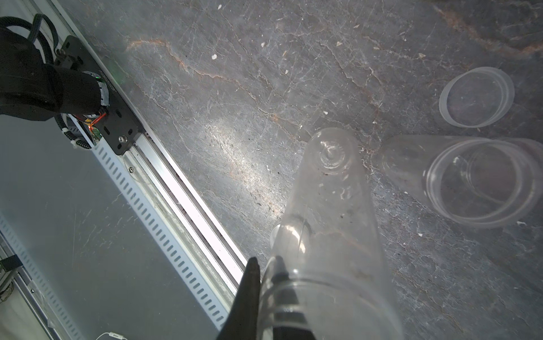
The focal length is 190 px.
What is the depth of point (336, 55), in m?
0.23
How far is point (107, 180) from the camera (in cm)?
35.3
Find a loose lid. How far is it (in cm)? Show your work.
Location: (476, 97)
Edge pixels: (465, 72), (488, 124)
Size in pixels = sqrt((488 - 465)^2 + (124 - 72)^2) = 57 px
True size: about 5.8 cm
Depth = focal length * true size / size in pixels = 190 * 5.8 / 57 = 19.3 cm
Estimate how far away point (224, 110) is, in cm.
27.8
